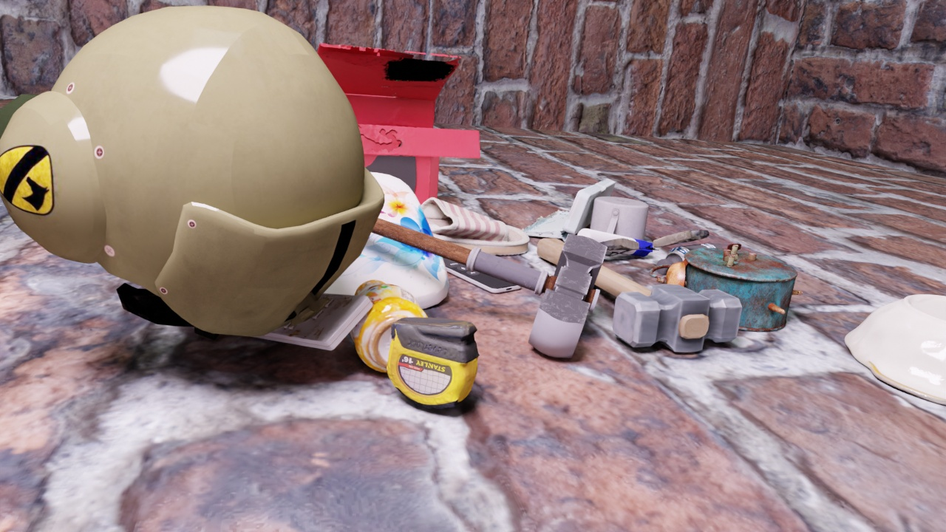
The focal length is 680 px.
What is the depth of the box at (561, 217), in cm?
108.5
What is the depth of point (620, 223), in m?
0.96
